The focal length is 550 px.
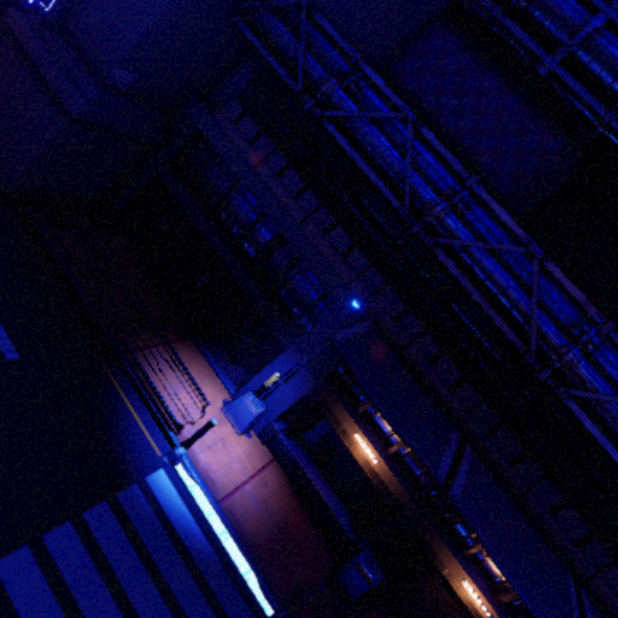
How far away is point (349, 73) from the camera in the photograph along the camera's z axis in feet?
54.4

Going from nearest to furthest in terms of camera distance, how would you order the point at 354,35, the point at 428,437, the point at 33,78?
the point at 428,437
the point at 33,78
the point at 354,35

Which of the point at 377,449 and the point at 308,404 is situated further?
the point at 308,404

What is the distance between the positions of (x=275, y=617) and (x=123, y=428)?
19.6ft

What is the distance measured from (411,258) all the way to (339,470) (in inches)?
291

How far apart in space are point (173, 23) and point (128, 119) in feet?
11.2

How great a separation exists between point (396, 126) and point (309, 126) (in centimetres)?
382

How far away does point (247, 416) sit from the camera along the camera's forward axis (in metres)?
18.1

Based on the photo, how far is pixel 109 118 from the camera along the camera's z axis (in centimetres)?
1643

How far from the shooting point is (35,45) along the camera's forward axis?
15.7 metres

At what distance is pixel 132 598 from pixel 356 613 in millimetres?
7675

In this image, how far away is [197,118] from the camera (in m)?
19.0

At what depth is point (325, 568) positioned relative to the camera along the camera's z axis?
17.4 meters

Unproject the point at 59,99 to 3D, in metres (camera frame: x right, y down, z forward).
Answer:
(-7.47, -6.32, 15.88)

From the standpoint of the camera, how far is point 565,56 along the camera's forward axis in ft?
54.3

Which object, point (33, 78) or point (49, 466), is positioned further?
point (33, 78)

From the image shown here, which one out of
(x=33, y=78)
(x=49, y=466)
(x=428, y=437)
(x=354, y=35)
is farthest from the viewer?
(x=354, y=35)

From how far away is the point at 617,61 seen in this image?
1628 cm

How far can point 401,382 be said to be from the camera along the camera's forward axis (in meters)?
14.9

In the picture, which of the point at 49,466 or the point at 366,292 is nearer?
the point at 49,466

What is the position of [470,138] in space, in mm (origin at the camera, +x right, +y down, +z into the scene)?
(5758, -6117, 19084)

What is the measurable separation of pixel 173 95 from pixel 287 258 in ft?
22.8

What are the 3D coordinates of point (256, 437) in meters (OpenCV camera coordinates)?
(-1.74, 4.13, 18.97)
